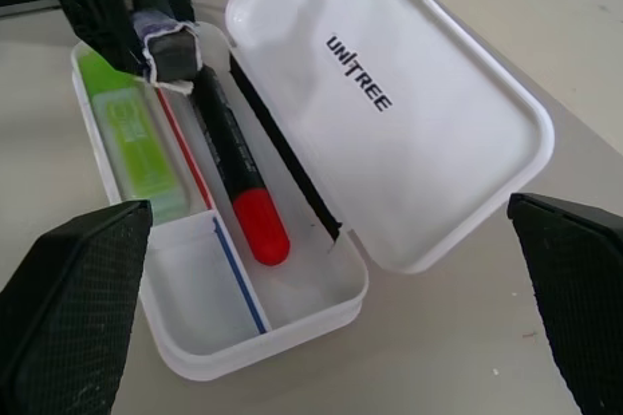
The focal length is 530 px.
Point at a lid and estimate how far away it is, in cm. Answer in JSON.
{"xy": [414, 134], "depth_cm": 22.2}
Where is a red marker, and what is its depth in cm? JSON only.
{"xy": [251, 200], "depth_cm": 23.7}
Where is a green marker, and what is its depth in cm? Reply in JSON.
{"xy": [144, 170], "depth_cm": 24.0}
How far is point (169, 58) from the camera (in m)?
0.200
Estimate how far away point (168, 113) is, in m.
0.272
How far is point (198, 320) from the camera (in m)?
0.213
